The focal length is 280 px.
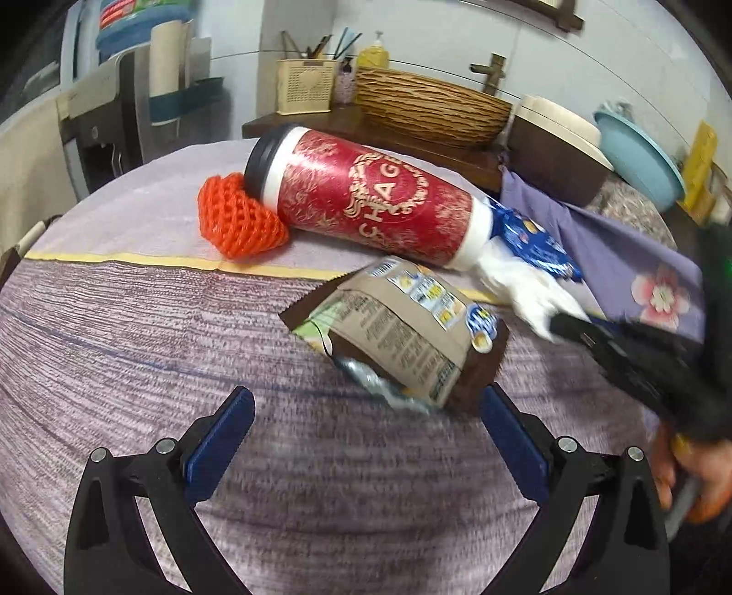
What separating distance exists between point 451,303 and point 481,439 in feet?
0.294

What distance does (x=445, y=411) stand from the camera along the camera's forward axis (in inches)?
6.00

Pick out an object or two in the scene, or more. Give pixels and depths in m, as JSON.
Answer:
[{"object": "brown snack wrapper", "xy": [402, 339], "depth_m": 0.160}]

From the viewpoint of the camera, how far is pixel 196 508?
0.303 feet

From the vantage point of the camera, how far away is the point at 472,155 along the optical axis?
0.494 m

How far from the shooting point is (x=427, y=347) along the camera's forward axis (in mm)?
162

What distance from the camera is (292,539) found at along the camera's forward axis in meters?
0.095

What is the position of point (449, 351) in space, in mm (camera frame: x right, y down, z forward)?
(50, 27, 165)

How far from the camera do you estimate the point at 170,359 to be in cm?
14.0

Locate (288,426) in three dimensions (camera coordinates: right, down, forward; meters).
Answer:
(-0.041, 0.062, 0.133)

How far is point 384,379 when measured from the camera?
5.95 inches

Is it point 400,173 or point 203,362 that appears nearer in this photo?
point 203,362

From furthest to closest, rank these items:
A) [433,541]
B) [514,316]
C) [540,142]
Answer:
1. [540,142]
2. [514,316]
3. [433,541]

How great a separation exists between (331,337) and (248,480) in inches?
3.60

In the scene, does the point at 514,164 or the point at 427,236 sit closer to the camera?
the point at 427,236

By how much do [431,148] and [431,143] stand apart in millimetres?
36

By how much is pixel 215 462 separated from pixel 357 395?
9.1 centimetres

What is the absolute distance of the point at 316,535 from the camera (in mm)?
98
